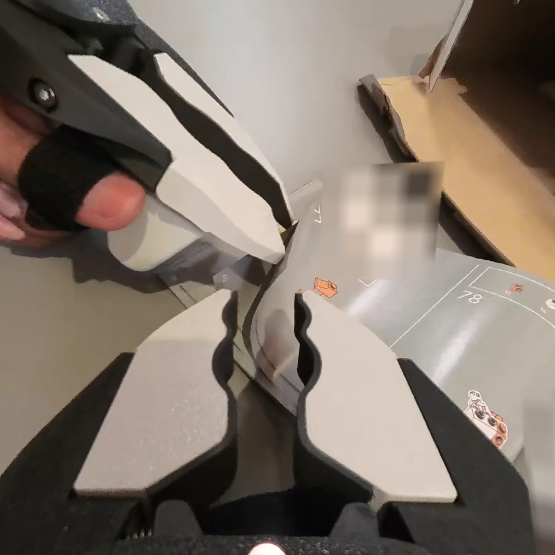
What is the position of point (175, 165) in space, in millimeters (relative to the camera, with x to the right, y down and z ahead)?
(-33, -34, 118)

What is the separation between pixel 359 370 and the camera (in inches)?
3.51

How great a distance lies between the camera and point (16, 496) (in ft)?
0.18

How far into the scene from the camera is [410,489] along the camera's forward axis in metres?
0.06

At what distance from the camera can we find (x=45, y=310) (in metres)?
0.17

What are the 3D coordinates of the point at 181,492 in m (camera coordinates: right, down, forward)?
(-0.018, 0.040, 0.062)

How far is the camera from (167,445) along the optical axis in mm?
66

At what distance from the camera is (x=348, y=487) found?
62 millimetres

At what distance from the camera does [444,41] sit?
31.7cm

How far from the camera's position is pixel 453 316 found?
0.17 m

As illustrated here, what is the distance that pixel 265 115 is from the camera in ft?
0.94

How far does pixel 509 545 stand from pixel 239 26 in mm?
407

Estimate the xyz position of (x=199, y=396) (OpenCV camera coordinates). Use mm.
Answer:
(-18, 28, 78)

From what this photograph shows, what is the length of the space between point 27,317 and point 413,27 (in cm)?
43.5

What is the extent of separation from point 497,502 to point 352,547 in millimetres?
30
